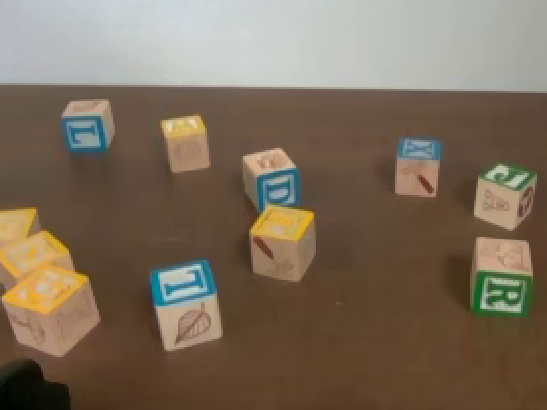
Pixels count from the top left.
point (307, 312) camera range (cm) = 35.9
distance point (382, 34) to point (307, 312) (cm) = 32.7
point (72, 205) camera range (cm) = 46.8
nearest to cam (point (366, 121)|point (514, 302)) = point (514, 302)
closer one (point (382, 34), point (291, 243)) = point (291, 243)
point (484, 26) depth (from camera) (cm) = 57.0
